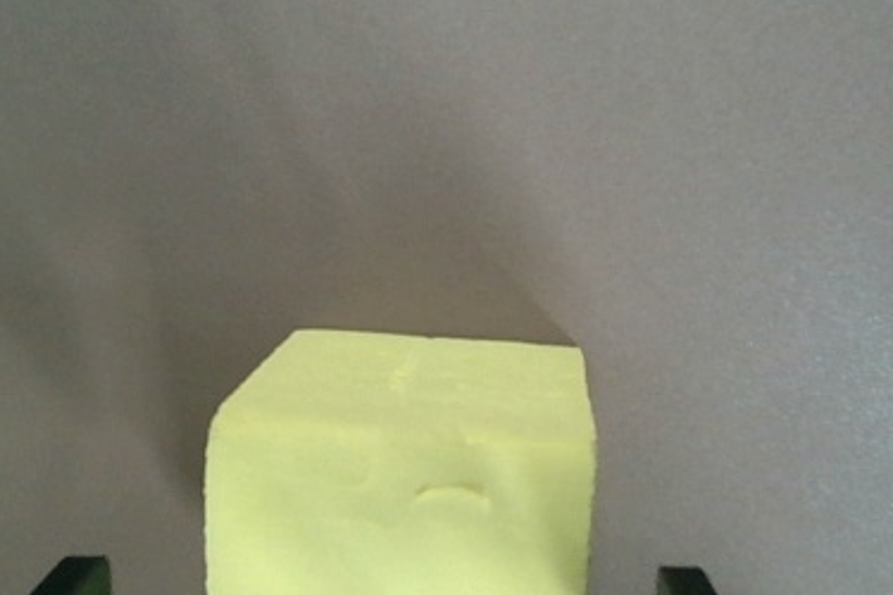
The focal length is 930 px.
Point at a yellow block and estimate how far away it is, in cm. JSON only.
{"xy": [401, 548], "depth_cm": 14.8}
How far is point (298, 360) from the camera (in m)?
0.181
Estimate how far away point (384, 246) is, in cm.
19.9
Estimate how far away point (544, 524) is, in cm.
14.5
